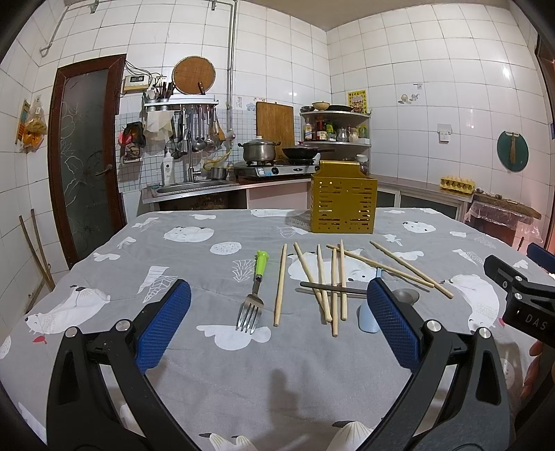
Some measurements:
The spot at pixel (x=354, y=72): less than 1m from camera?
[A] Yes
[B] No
B
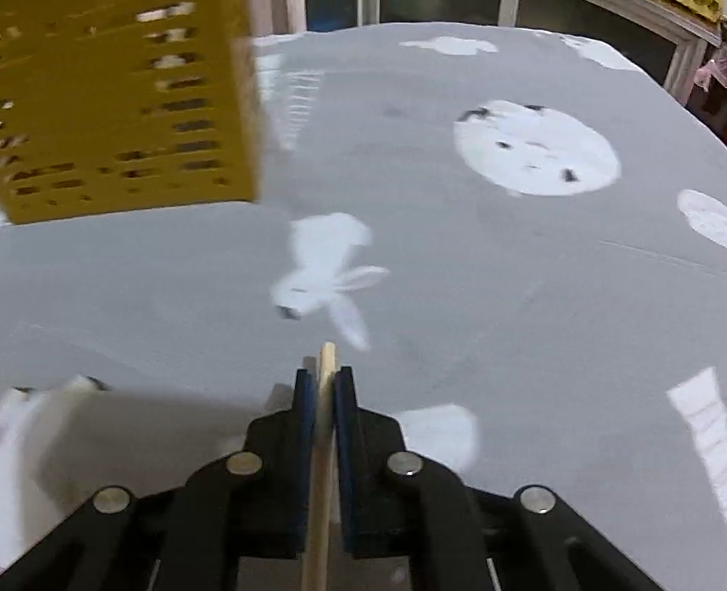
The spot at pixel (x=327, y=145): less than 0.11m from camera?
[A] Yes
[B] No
B
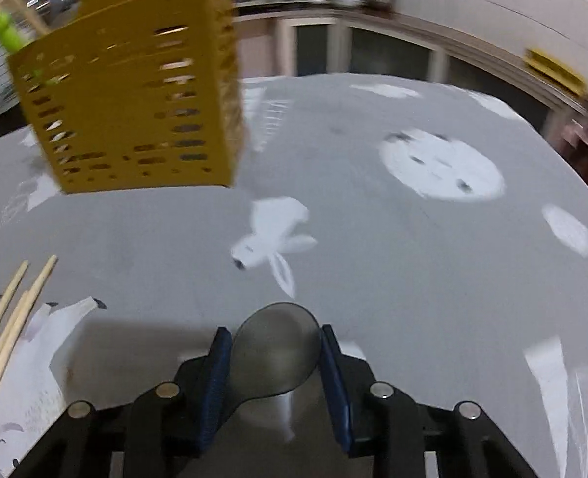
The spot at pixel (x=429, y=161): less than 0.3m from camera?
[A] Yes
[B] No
A
